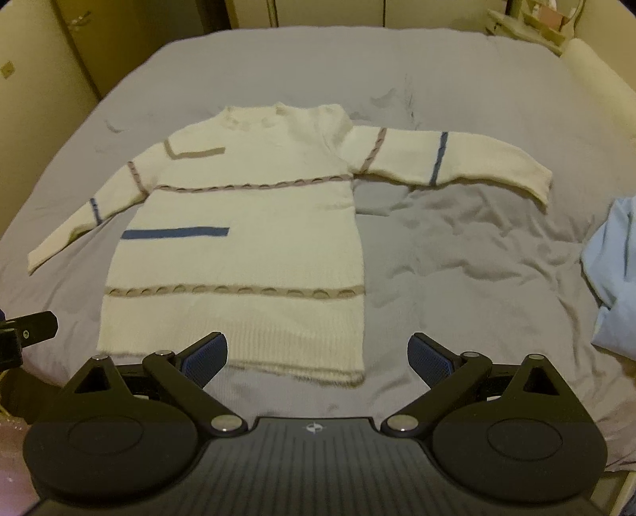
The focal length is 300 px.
(1) Camera distance of pixel (181, 35) in cm? Return JSON.
Solution: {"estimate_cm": 233.7}
(2) Camera distance of pixel (94, 364) in cm? Return JSON.
Solution: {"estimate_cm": 7.3}
(3) Camera distance of pixel (408, 272) in cm? Return JSON.
Solution: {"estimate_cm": 45.2}
(4) Camera distance of pixel (272, 380) in cm? Return JSON.
Solution: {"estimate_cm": 37.6}
